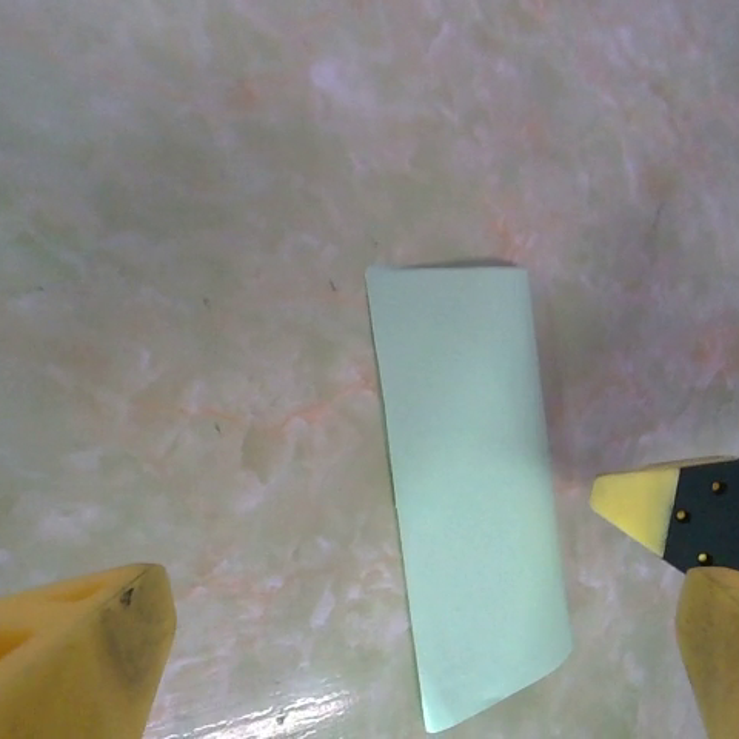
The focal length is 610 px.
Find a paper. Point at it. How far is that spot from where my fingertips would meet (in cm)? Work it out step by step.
Where the fingertips would meet: at (424, 558), depth ≈ 9.5 cm
Paper: at (453, 327), depth ≈ 28.5 cm
Ahead = object depth - fingertip depth = 28.5 - 9.5 = 19.0 cm
Right of the fingertips ≈ 1.6 cm
Down from the fingertips ≈ -4.9 cm
Distance = √(ahead² + right² + down²) = √(19.0² + 1.6² + (-4.9)²) = 19.7 cm
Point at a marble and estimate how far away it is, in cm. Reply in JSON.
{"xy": [168, 185], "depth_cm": 20.6}
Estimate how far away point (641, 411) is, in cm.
38.2
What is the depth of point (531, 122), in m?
0.337
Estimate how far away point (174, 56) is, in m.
0.211
